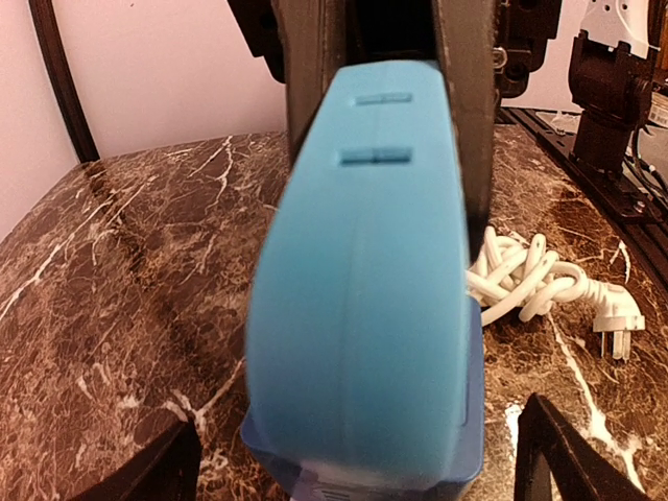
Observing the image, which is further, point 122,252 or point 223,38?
point 223,38

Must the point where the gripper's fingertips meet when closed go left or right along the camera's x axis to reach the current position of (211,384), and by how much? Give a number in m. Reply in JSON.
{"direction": "left", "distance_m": 0.067}

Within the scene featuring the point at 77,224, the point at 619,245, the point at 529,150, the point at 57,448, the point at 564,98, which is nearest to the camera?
the point at 57,448

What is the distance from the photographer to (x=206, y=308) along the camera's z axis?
0.23 m

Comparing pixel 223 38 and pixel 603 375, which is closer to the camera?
pixel 603 375

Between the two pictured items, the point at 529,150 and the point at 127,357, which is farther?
the point at 529,150

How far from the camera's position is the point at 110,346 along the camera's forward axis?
21.1 centimetres

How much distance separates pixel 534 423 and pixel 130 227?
359 millimetres

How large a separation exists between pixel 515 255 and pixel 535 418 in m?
0.13

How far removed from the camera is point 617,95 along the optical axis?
9.25 inches

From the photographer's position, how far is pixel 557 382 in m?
0.16

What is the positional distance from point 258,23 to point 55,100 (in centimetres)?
62.6

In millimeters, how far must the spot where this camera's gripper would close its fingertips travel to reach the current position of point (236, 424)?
97

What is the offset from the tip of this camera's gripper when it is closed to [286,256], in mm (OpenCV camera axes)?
(-5, -54, -65)

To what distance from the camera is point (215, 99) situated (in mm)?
513

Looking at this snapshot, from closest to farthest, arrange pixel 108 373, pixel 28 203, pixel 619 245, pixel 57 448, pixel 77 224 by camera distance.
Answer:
pixel 57 448 → pixel 108 373 → pixel 619 245 → pixel 77 224 → pixel 28 203

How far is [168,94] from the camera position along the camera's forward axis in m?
0.51

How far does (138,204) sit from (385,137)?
1.271 ft

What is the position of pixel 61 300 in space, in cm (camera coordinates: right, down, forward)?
(-22.9, 4.2, 25.0)

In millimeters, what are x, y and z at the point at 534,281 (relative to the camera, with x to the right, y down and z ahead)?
(113, 16, 171)

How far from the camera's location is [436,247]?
0.03m

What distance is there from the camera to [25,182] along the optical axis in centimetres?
42.1

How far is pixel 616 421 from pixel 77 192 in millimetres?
601

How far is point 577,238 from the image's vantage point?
0.25 meters

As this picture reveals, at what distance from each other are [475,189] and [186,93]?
1.900ft

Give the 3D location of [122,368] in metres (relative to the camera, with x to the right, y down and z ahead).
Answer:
(-0.131, 0.075, 0.197)

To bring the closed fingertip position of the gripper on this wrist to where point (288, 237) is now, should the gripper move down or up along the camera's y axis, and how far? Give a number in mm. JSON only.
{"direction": "up", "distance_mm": 55}
